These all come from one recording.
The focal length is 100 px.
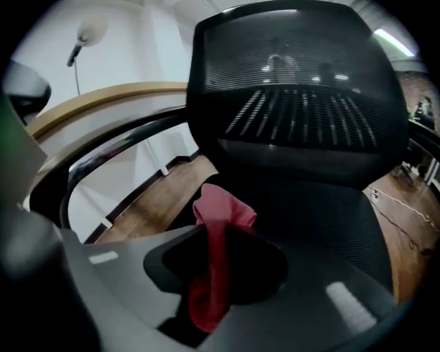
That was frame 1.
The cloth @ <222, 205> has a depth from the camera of 11.3 cm.
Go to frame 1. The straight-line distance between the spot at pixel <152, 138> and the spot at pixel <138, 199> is 74.9 cm.
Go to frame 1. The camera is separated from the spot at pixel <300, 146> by 17.0 cm.
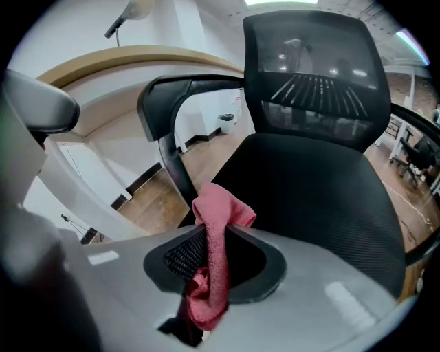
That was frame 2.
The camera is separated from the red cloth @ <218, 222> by 10.4 cm.
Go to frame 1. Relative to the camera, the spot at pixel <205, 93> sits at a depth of 18.4 cm.
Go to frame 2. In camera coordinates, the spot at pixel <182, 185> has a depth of 16.1 cm.
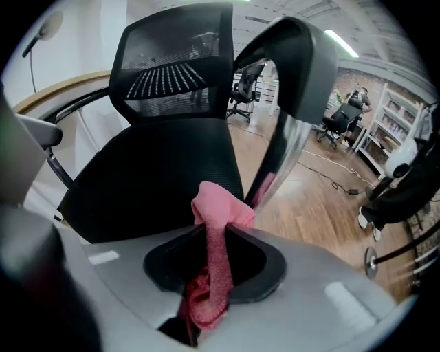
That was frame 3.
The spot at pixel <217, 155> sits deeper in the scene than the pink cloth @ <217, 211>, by 12.8 cm.
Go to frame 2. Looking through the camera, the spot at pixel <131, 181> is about 91.5 cm away.
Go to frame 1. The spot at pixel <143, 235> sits 63.3 cm from the camera.
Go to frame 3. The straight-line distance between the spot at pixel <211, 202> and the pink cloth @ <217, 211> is 1.3 cm.
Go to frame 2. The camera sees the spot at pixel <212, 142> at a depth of 149.6 cm.
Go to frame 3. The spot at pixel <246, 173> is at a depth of 85.9 cm.
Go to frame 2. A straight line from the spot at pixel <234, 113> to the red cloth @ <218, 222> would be 227.9 cm long.
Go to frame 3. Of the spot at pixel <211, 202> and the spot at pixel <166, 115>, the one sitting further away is the spot at pixel <166, 115>.
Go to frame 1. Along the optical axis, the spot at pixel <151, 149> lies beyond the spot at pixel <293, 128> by 96.7 cm.
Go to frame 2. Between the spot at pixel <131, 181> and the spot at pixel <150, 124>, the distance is 117.5 cm.
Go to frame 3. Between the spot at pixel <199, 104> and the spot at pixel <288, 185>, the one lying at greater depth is the spot at pixel <288, 185>.
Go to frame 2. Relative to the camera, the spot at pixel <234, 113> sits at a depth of 195.8 cm.
